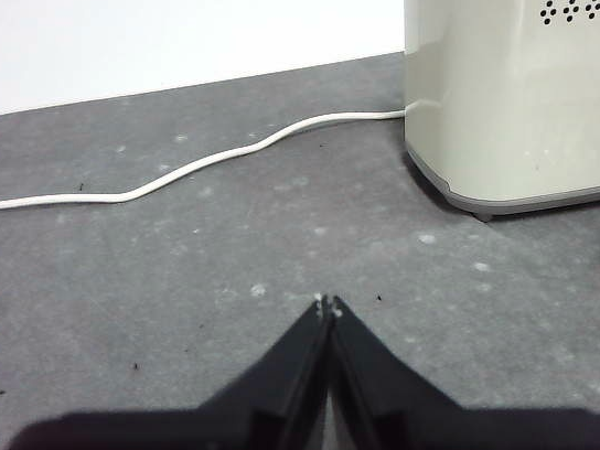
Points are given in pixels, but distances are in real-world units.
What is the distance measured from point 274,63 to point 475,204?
0.482m

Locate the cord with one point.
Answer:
(188, 165)

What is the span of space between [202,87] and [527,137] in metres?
0.498

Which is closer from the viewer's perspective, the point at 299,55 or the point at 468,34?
the point at 468,34

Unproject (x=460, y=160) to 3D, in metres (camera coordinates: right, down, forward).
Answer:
(0.110, -0.044, 0.337)

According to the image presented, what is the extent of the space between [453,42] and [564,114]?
8.2cm

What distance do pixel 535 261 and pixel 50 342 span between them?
306mm

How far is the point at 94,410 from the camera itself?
0.269 m

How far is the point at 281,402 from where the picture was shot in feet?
0.268

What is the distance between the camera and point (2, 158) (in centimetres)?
56.3

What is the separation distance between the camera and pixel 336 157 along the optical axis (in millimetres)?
476

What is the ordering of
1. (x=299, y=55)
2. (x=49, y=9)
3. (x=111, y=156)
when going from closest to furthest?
1. (x=111, y=156)
2. (x=49, y=9)
3. (x=299, y=55)

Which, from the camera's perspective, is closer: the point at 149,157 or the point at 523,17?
the point at 523,17

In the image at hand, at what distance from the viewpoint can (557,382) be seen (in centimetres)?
24.4

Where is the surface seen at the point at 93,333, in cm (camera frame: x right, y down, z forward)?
(-12.5, 6.6, 31.6)

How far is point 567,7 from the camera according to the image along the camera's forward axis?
0.267 metres

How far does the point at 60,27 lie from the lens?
658 mm

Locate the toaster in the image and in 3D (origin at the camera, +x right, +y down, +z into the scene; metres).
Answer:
[542, 81], at (0.144, -0.086, 0.291)

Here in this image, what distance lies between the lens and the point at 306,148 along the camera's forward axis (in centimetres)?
50.0
